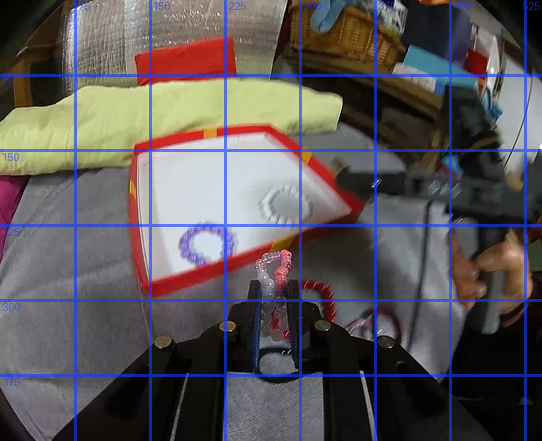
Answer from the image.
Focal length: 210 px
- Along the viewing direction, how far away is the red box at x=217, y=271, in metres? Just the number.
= 0.181
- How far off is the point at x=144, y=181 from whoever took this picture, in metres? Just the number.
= 0.255
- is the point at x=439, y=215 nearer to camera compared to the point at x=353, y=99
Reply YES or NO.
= YES
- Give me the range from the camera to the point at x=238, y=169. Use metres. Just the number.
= 0.299
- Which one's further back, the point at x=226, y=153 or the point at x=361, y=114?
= point at x=361, y=114
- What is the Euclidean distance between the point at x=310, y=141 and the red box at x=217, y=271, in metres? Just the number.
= 0.383
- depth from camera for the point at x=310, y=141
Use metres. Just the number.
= 0.439
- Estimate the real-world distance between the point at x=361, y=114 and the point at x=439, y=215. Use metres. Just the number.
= 0.635
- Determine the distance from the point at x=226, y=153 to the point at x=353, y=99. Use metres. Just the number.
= 0.862
